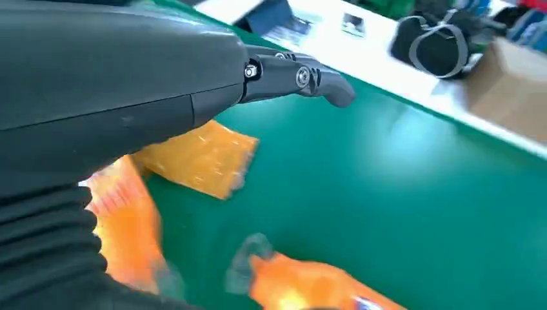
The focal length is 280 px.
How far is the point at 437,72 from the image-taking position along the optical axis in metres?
0.754

